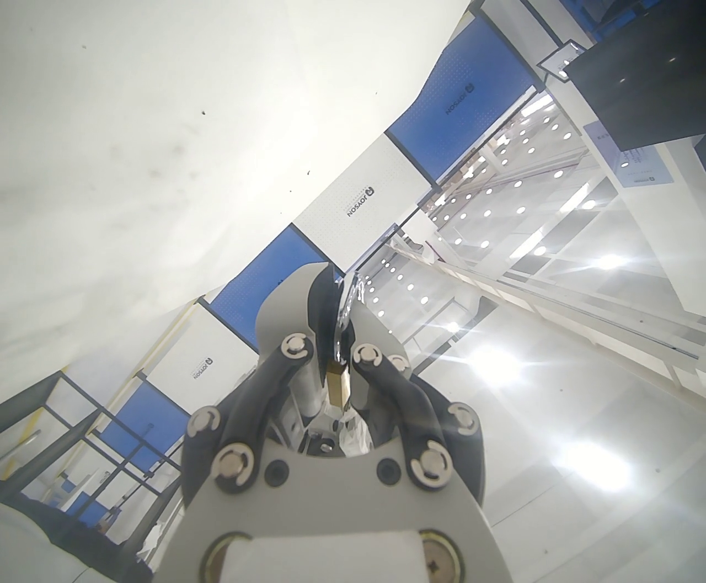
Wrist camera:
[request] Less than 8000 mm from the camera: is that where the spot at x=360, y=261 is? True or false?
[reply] True.
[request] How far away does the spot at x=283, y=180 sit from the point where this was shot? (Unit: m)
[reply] 0.324
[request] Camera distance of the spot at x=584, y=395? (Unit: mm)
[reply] 4259
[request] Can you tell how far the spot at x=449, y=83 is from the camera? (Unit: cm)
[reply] 270.4
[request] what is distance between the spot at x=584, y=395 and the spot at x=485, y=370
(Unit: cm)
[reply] 197.5
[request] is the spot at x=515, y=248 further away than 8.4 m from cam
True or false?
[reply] False.
